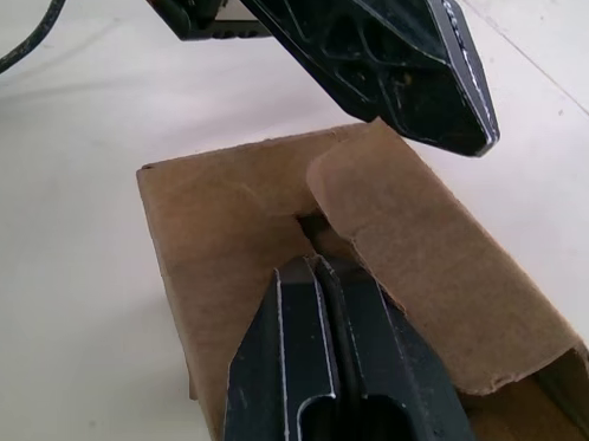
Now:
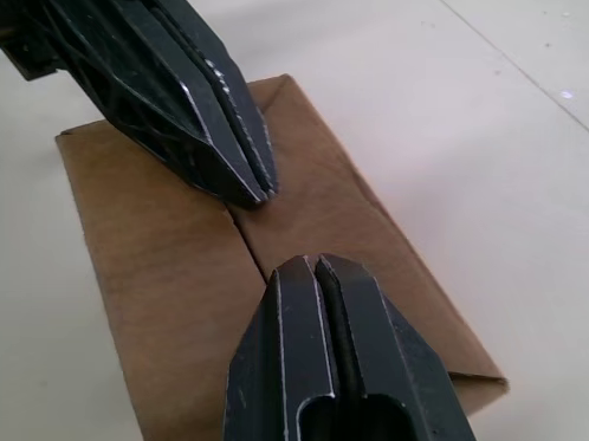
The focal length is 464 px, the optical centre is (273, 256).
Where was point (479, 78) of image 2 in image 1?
[541, 116]
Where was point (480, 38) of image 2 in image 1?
[542, 75]
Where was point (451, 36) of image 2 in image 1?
[512, 71]
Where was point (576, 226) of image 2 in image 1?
out of view
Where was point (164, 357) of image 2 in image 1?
hidden
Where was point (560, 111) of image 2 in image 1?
out of view
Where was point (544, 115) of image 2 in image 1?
out of view
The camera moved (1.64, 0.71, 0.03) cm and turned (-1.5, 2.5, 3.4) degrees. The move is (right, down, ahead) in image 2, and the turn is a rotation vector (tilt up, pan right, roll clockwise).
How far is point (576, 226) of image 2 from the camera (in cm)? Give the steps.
Match in image 1: out of view, so can't triangulate
Estimated depth ~ 20.0 cm
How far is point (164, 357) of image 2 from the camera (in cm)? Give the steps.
Match in image 1: hidden, so can't triangulate
Estimated depth ~ 9.8 cm
